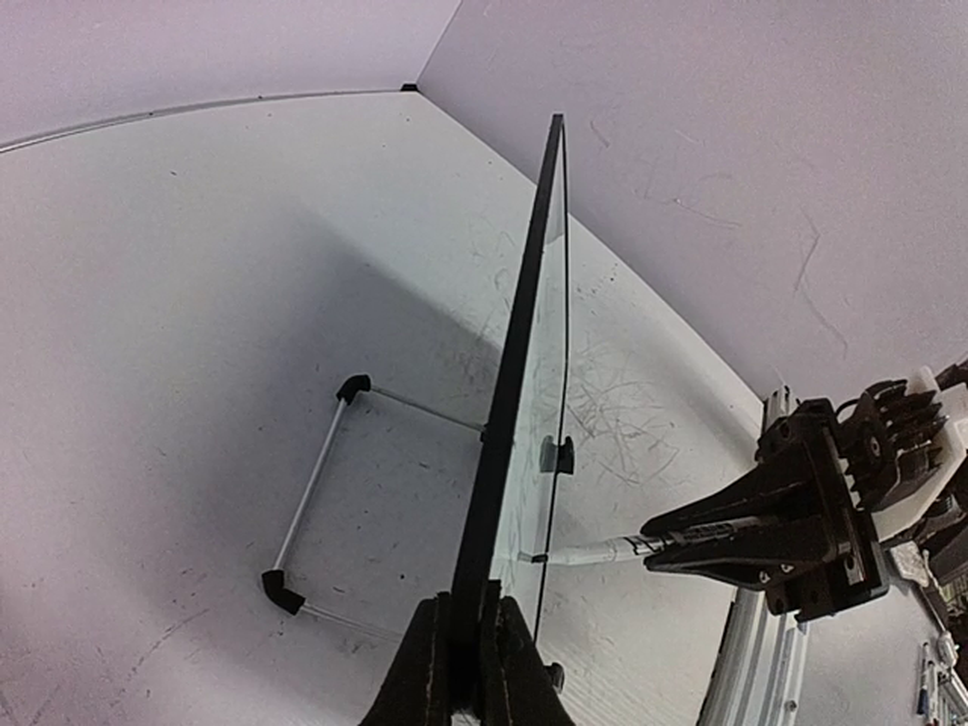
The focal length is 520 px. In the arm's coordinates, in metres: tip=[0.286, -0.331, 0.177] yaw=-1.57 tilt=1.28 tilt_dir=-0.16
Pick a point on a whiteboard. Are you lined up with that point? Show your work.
Whiteboard: pixel (511, 409)
Going straight down, the gripper lands at: (301, 692)
Offset right in the picture ~ -0.002 m
Offset up in the picture ~ 0.038 m
Picture right, in the arm's axes = (cos(yaw), sin(yaw)) = (cos(-1.57), sin(-1.57)) = (0.001, -1.000)
Picture up, in the arm's axes = (-sin(yaw), cos(yaw)) = (1.000, 0.001)
Move = offset right * picture right + offset up * picture up = -0.002 * (0.001, -1.000) + 0.038 * (1.000, 0.001) = (0.038, 0.002) m
Goal = tip + move = (0.286, -0.331) + (0.038, 0.002) = (0.324, -0.329) m
Distance to move = sqrt(0.038**2 + 0.002**2) = 0.038 m
Lined up (within 0.02 m)? 0.038 >= 0.02, so no
